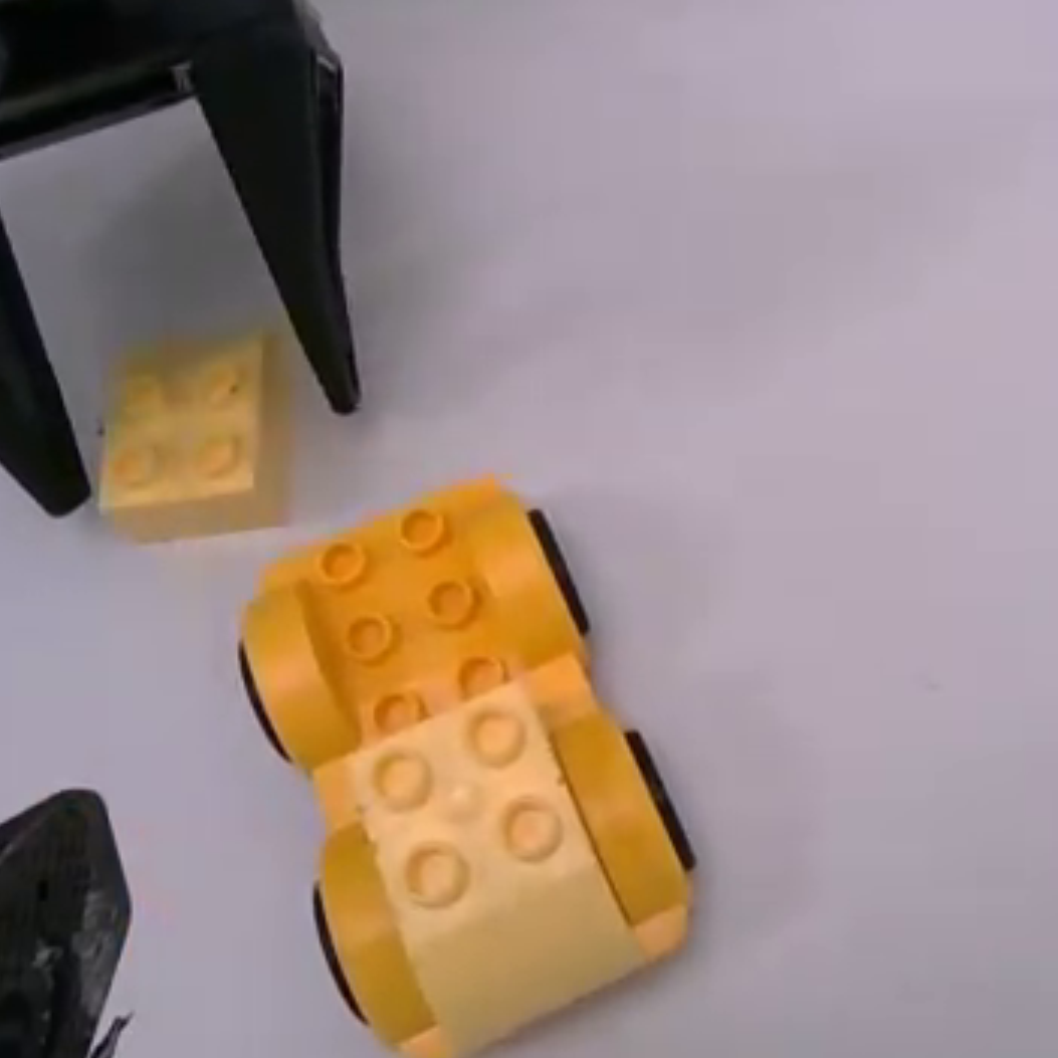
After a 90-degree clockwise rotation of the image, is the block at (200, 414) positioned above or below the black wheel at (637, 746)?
above

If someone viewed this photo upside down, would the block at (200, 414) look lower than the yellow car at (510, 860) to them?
yes

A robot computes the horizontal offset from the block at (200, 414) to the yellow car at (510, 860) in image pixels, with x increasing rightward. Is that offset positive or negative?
positive

